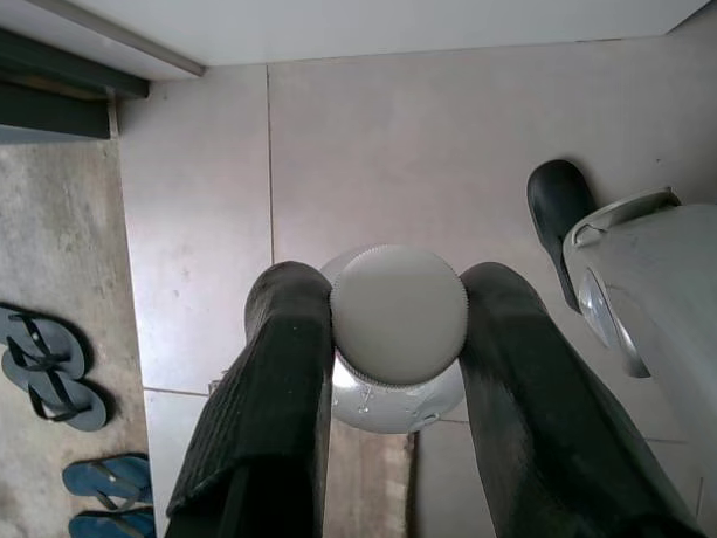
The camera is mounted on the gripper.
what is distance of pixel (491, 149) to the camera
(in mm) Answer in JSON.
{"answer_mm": 600}
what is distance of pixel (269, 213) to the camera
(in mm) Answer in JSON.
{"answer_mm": 692}
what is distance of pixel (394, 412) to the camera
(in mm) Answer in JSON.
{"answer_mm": 116}
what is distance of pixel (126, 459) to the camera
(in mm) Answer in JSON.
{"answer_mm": 903}
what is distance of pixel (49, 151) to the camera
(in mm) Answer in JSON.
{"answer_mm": 799}
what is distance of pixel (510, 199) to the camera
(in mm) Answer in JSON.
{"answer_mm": 607}
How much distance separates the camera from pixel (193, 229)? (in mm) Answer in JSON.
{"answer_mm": 724}
